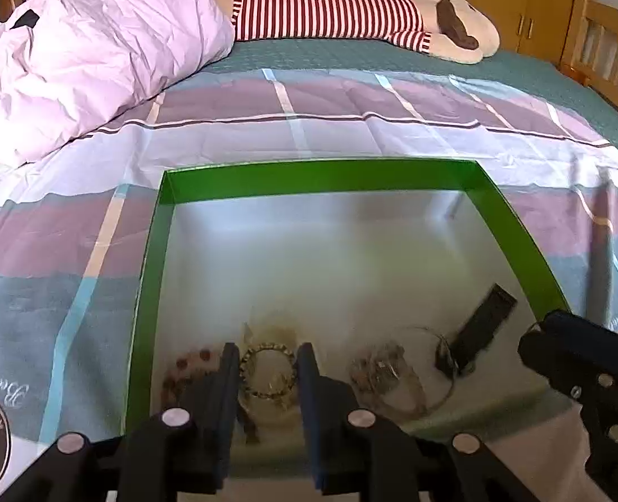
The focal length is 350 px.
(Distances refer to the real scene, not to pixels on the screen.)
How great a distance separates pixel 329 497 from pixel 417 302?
16.2cm

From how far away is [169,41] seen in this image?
19.38 inches

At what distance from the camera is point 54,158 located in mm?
384

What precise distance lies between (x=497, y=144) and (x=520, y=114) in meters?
0.210

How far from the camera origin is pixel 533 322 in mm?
224

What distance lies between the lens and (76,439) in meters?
0.057

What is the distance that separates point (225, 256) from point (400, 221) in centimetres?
16.6

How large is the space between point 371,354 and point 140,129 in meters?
0.423

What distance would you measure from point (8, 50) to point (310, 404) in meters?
0.631

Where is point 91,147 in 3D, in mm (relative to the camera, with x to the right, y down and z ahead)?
(-301, -152, 403)

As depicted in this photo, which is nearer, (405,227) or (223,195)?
(223,195)

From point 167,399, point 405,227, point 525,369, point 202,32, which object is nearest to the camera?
point 167,399

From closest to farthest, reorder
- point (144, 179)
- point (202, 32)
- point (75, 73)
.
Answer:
point (144, 179)
point (75, 73)
point (202, 32)

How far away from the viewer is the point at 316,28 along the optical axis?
774 millimetres

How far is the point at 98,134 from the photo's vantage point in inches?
16.74

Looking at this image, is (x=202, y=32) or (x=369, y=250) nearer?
(x=369, y=250)

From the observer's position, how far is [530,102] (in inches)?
23.49

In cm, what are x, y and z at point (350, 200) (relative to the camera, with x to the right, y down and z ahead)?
(3.6, -4.4, 29.9)

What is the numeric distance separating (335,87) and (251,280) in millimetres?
416

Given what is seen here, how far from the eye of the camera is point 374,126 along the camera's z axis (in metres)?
0.460

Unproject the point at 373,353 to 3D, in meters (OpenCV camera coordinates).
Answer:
(0.047, 0.073, 0.237)

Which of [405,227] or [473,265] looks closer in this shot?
[473,265]

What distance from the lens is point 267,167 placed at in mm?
262
